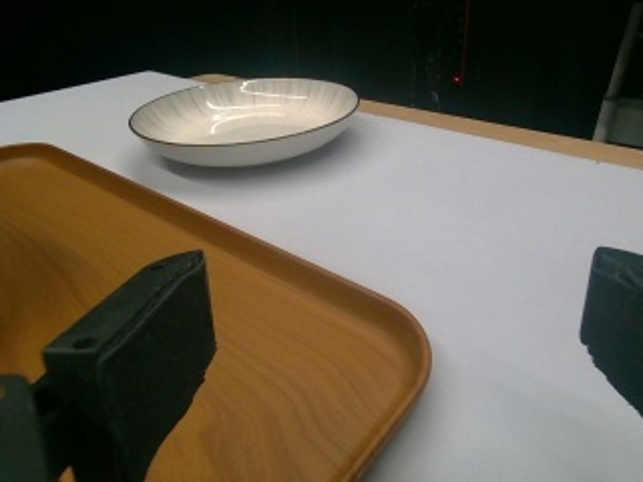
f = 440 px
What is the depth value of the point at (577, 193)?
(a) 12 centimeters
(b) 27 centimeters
b
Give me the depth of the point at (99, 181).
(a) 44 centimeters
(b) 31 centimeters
b
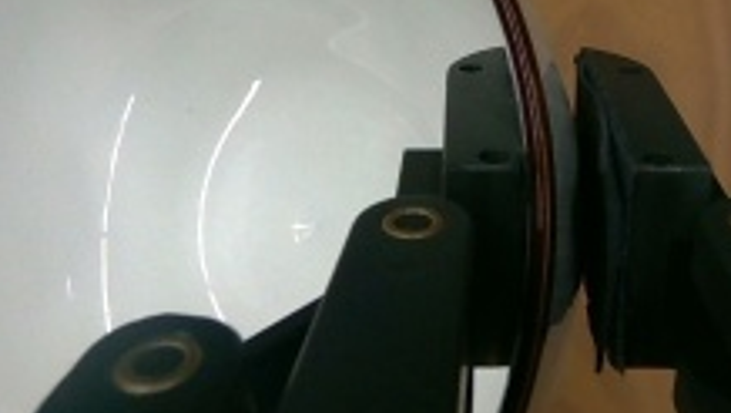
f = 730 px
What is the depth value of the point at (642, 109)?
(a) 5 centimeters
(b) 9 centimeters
b
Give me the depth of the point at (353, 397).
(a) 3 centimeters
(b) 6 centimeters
b
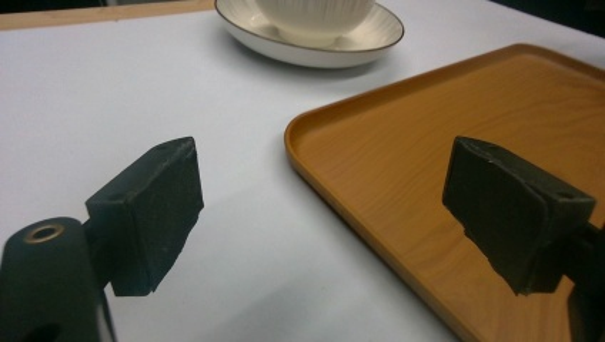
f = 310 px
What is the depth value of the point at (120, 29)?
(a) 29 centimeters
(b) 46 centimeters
a
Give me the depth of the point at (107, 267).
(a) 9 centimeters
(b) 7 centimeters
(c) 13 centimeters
b
